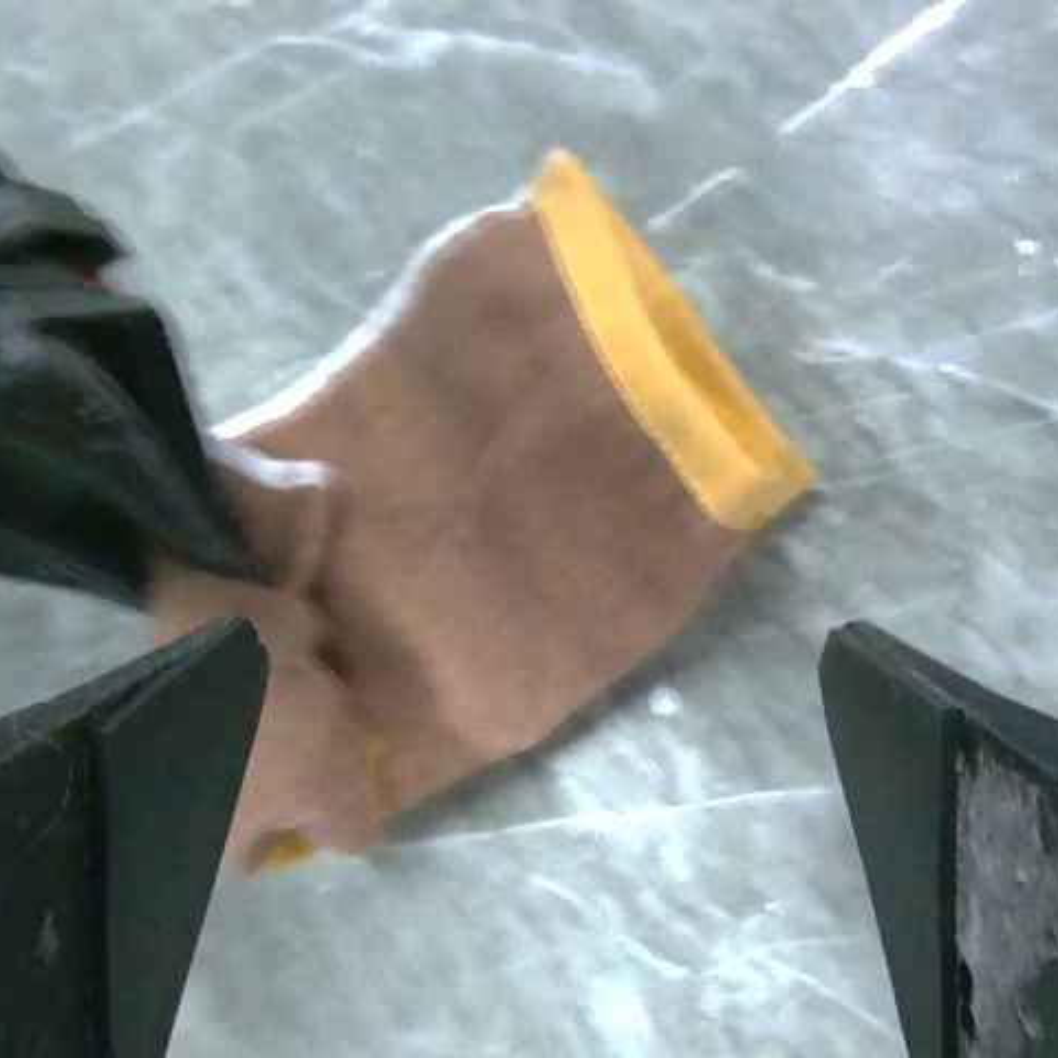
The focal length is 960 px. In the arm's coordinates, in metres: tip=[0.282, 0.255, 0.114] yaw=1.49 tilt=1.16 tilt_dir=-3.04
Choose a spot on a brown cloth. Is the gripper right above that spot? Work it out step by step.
Brown cloth: pixel (523, 468)
Going straight down, the gripper lands at: (717, 695)
Error right in the picture ≈ -0.041 m
Error up in the picture ≈ 0.056 m
Picture right, in the arm's axes = (cos(yaw), sin(yaw)) = (cos(1.49), sin(1.49)) = (0.081, 0.997)
Picture up, in the arm's axes = (-sin(yaw), cos(yaw)) = (-0.997, 0.081)
Move = error right · picture right + error up · picture up = -0.041 · (0.081, 0.997) + 0.056 · (-0.997, 0.081) = (-0.059, -0.036) m
New position = tip + move = (0.282, 0.255) + (-0.059, -0.036) = (0.223, 0.219) m
Length of the move = √((-0.059)² + (-0.036)²) = 0.069 m
Lined up (within 0.02 m)? 0.069 ≥ 0.02, so no
